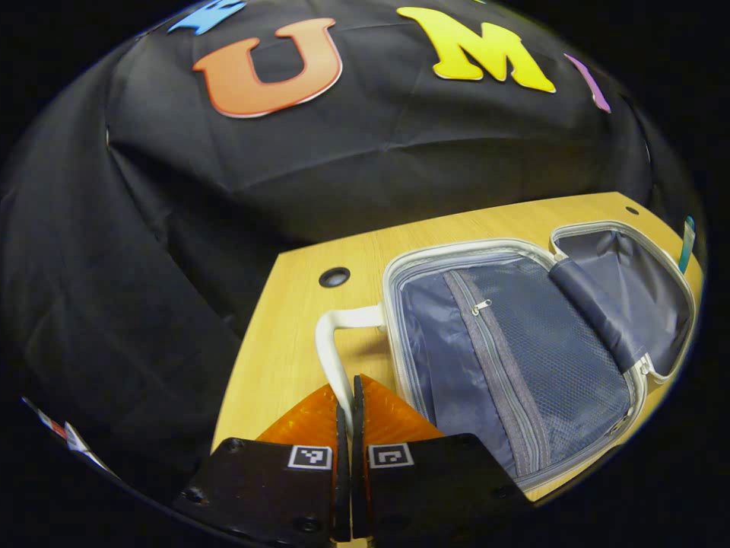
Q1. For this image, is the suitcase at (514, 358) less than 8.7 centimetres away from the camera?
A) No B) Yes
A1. A)

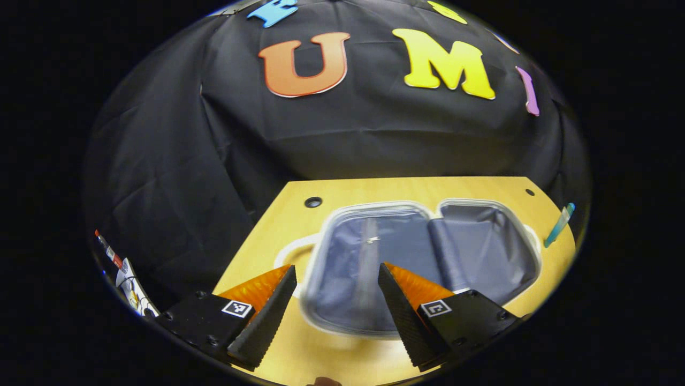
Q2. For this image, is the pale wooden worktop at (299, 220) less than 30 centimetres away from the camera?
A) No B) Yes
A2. A)

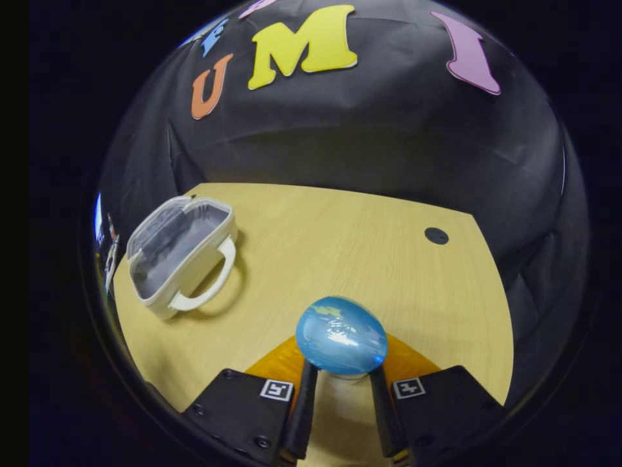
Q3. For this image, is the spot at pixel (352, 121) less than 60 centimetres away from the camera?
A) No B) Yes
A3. B)

